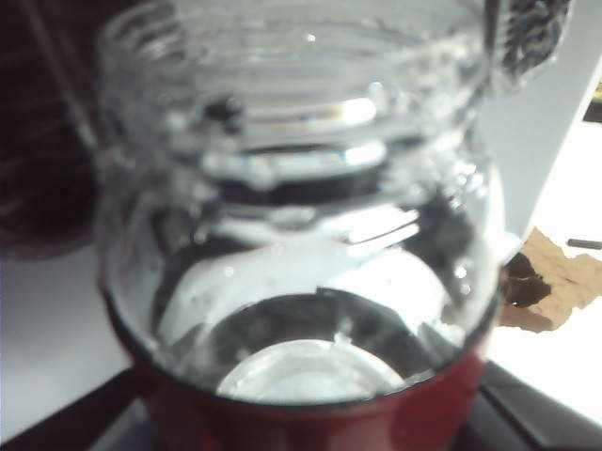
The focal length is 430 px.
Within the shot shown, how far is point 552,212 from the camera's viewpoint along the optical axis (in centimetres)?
24.3

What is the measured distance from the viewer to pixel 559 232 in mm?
234

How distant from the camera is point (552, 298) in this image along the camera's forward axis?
0.21 metres

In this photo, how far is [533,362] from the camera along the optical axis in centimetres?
18.9

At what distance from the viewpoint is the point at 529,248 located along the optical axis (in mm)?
229

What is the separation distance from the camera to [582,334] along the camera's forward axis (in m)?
0.20

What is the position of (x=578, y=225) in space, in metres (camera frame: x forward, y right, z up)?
(0.237, 0.149, 0.001)

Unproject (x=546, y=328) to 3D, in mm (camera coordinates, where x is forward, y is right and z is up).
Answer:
(198, 109, -47)

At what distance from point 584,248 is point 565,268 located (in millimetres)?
19

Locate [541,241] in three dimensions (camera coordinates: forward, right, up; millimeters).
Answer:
(231, 125, -8)

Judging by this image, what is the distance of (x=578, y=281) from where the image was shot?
0.21 metres

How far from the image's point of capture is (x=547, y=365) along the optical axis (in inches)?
7.39

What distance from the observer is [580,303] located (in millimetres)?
206
